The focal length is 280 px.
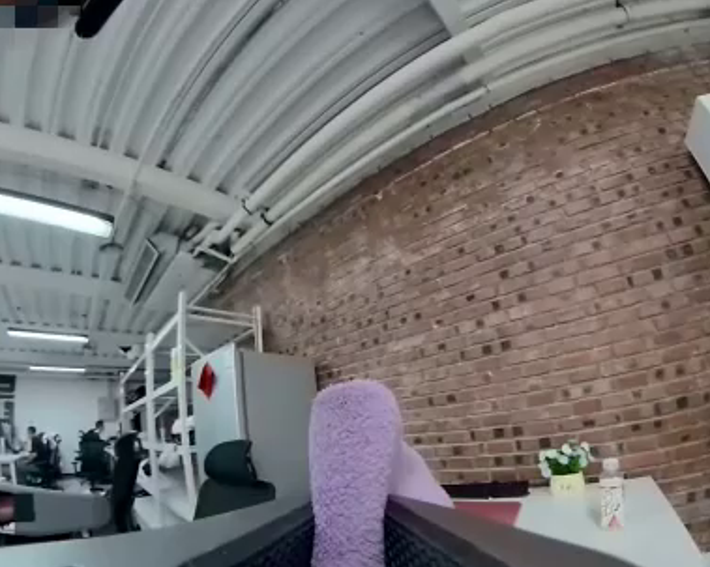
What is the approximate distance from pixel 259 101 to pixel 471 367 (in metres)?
1.887

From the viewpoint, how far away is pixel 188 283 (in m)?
2.563

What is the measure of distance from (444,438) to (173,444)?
1.611 meters

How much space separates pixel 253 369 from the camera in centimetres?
126.1

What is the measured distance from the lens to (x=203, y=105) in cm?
156.7

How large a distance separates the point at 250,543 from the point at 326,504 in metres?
0.030

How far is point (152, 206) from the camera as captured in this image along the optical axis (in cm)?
210.2

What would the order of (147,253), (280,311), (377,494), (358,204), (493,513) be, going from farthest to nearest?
(147,253) → (280,311) → (358,204) → (493,513) → (377,494)

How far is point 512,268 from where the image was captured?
1141mm

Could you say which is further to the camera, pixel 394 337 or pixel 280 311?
pixel 280 311

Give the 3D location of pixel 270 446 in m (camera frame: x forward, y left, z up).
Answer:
(1.148, 0.406, -0.752)

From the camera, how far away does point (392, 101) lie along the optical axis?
146.7 cm

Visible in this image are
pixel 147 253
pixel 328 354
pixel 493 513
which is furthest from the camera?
pixel 147 253

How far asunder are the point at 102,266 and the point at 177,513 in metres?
2.566

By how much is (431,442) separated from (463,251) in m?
0.901

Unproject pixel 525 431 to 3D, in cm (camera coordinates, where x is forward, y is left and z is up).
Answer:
(90.4, -68.1, -54.9)

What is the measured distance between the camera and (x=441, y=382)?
3.881 feet

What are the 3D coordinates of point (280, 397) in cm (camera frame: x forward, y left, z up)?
(131.4, 38.4, -56.5)

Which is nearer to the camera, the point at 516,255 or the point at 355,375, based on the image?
the point at 516,255

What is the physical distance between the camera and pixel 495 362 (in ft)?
3.503

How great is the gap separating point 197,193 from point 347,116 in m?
1.241

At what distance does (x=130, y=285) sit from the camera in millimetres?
2538
